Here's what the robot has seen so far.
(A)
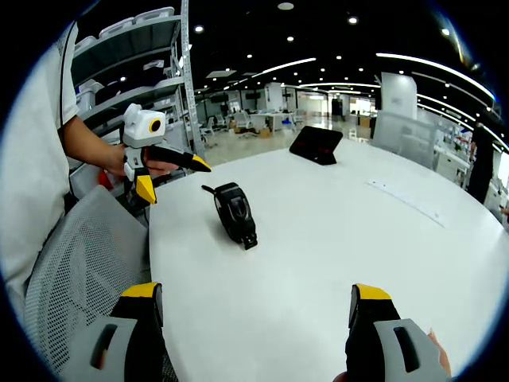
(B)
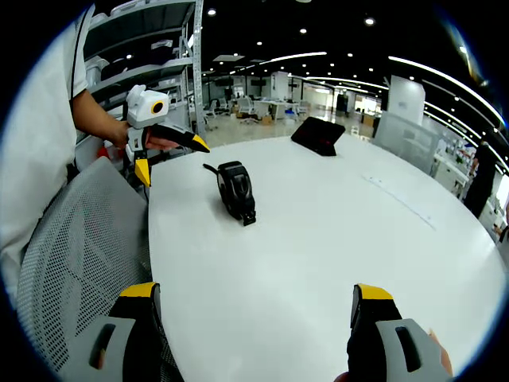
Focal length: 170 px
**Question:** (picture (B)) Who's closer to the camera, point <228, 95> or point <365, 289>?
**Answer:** Out of point <228, 95> and point <365, 289>, closest to the camera is point <365, 289>.

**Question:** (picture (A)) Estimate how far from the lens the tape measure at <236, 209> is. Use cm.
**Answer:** Relative to the camera, the tape measure at <236, 209> sits at a depth of 25.6 cm.

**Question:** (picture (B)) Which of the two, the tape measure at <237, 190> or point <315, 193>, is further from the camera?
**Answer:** Of the pair the tape measure at <237, 190> and point <315, 193>, the one farther out is point <315, 193>.

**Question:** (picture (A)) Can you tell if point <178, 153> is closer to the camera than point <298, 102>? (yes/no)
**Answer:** Yes.

